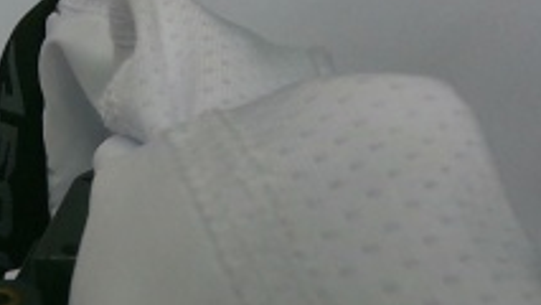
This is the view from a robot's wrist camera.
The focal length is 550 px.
Measured from the camera, the cloth seen at (283, 245) is 0.068 metres away.
Measured from the camera, the spot at (153, 176) is 0.077 metres away.
Looking through the camera, the spot at (163, 115) is about 0.095 metres away.
